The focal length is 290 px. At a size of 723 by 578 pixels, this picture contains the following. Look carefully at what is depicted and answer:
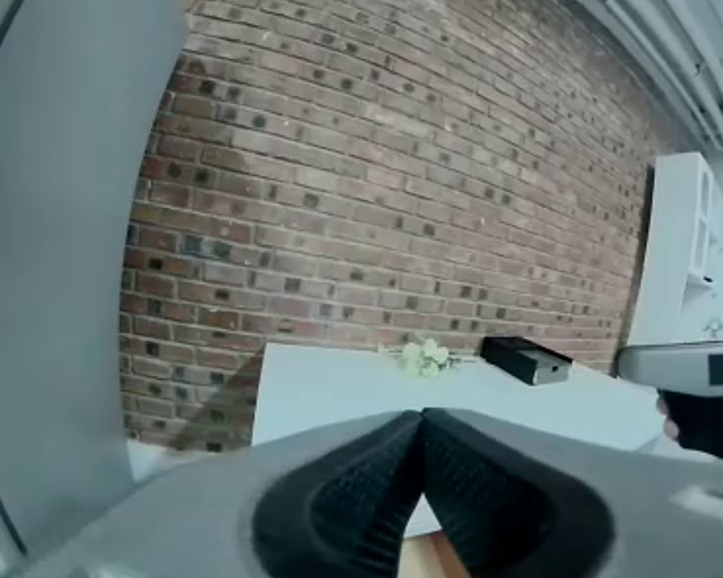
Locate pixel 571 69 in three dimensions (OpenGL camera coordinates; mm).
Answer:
(894, 991, -903)

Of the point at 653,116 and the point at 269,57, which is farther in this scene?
the point at 653,116

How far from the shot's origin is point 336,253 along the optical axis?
2.712 feet

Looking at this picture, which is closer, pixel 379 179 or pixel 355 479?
pixel 355 479

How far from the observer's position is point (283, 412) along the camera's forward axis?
1.691 feet

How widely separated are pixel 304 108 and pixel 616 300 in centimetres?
170.7

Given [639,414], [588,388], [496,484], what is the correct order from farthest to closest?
1. [588,388]
2. [639,414]
3. [496,484]

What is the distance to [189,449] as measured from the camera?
82.0 cm

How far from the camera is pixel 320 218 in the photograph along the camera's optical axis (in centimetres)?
79.9

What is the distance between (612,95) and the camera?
996 mm

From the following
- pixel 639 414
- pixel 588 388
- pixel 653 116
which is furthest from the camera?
pixel 653 116

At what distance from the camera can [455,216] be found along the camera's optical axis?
0.893m

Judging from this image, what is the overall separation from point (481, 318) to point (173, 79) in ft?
3.905

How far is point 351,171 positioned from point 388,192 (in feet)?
0.405

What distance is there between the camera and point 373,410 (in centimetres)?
57.3

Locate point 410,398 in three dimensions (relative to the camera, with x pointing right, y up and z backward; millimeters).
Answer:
(104, -249, -642)

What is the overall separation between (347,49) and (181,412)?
1141mm

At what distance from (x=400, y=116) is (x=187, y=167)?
1.975ft

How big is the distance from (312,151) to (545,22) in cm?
119.4

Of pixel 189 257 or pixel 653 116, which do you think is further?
pixel 653 116

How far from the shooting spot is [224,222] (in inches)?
29.18

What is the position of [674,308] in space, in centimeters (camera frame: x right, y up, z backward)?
(160.1, -13.6, -101.5)

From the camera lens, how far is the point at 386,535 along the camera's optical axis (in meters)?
0.081
